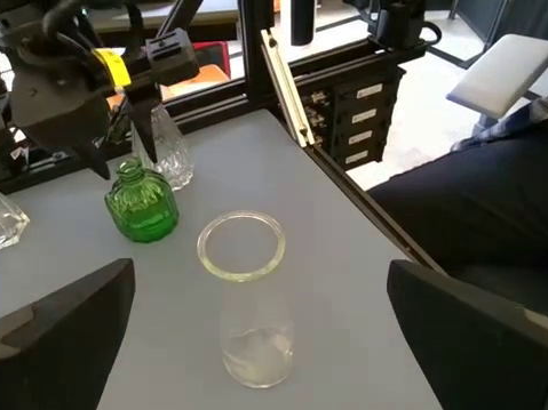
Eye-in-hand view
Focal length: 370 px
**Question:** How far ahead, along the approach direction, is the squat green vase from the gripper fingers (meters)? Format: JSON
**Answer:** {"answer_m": 0.245}

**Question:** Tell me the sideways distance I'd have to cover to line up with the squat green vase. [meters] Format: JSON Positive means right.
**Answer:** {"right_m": -0.092}

